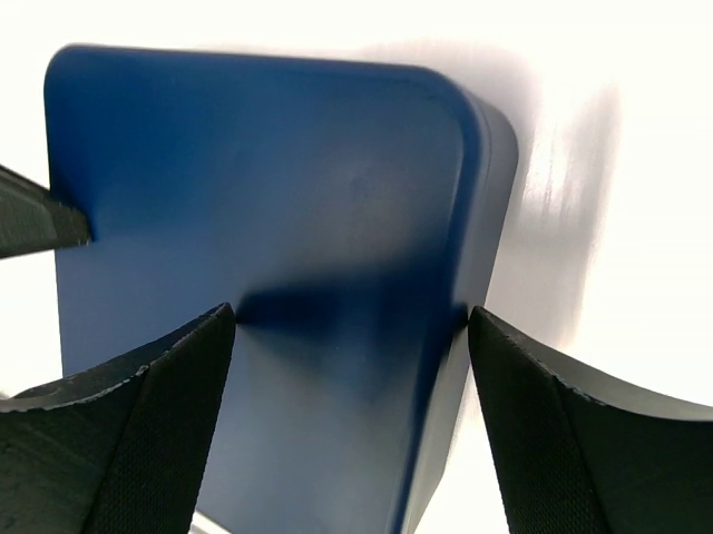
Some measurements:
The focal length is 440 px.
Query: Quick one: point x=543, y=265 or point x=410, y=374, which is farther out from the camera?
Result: Point x=543, y=265.
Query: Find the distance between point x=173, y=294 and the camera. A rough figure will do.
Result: About 17 centimeters.
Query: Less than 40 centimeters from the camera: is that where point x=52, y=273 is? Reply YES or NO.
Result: YES.
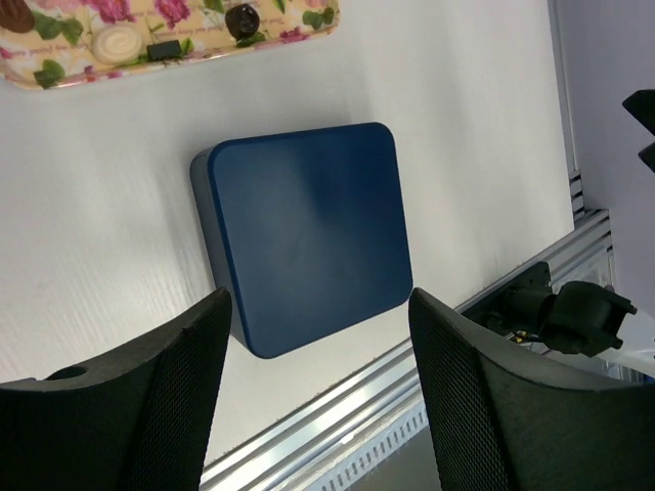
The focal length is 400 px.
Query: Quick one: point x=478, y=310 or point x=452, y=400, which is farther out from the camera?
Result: Point x=478, y=310.
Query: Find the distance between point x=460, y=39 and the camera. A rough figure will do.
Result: About 51 centimeters.
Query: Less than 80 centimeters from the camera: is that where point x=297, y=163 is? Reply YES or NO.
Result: YES.
